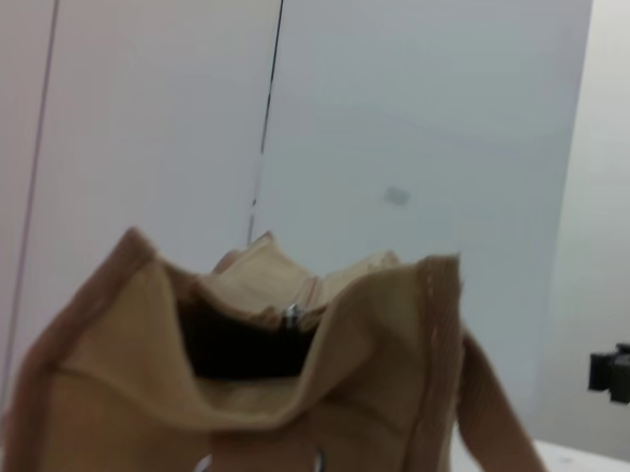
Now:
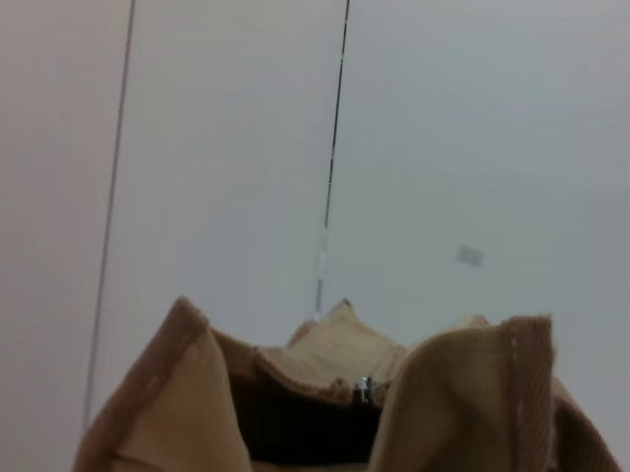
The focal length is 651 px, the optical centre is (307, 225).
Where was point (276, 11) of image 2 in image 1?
out of view
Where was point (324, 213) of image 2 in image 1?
[258, 151]
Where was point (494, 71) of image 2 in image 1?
[429, 17]
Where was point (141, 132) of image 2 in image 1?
[71, 60]
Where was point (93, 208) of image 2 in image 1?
[20, 136]
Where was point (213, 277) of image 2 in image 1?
[145, 211]
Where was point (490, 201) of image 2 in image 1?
[418, 146]
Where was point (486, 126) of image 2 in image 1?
[419, 72]
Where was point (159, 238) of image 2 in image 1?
[88, 169]
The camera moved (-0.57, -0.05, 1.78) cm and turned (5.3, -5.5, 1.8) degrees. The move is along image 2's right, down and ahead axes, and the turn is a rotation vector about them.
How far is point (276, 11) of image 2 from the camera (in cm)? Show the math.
In image 1: out of view, so can't triangulate
Depth by eye ≈ 75.0 cm
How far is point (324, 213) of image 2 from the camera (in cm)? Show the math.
In image 1: (258, 151)
Lens distortion: small
Without the rotation = (258, 151) rotated by (-5.3, 5.5, -1.8) degrees = (319, 212)
Parallax in x = 319 − 324 = -5 px, too small to triangulate
Depth by eye ≈ 88.1 cm
